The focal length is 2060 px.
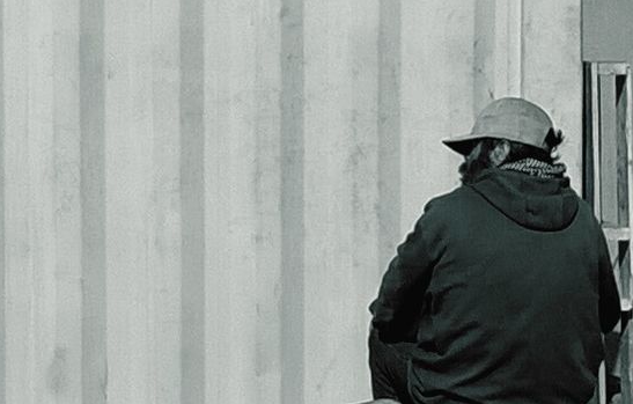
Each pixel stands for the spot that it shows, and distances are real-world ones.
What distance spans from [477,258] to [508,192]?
0.22 meters

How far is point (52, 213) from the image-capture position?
623cm

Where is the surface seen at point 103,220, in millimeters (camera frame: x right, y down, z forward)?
(-647, 57, 6251)

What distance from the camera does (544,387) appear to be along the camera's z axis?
6.06 metres

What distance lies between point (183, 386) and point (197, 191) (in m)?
0.60

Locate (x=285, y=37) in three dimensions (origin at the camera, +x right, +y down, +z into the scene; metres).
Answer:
(-0.10, -0.50, 6.31)

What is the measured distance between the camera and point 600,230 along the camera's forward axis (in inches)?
240

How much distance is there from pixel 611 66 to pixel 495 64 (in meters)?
0.60

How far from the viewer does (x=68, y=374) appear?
6.28 meters

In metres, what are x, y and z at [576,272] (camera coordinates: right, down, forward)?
(0.75, 0.20, 5.98)

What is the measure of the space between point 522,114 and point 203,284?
1.11m

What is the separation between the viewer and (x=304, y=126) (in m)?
6.36

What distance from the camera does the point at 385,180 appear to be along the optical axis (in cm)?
644

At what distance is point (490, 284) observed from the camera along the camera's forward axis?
232 inches

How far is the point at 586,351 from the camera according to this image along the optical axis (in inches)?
240

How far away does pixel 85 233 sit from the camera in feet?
20.5

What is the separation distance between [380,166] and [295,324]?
56 cm
